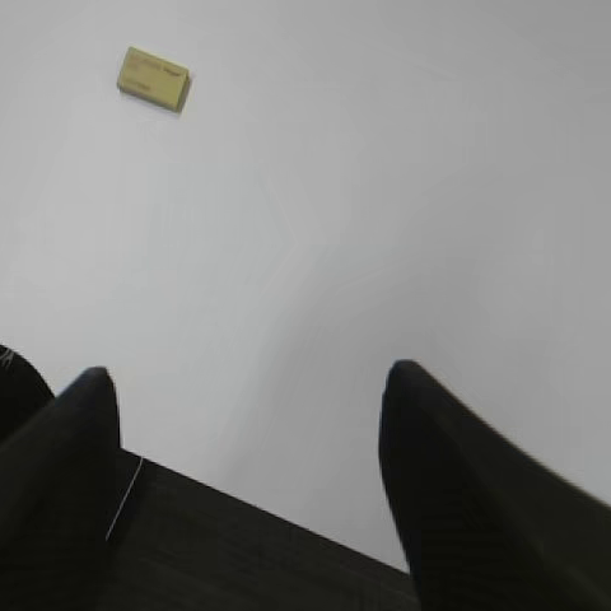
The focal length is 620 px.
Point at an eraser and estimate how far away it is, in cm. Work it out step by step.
Location: (149, 77)
Opposite edges: (122, 67), (186, 92)
Size in the image = √((186 − 122)² + (92 − 67)²) = 69 px
Real size ≈ 3.4 cm
Depth = focal length × real size / size in the image = 620 × 3.4 / 69 = 30.6 cm
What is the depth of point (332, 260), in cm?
33.5
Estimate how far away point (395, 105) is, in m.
0.338
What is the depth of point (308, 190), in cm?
33.4
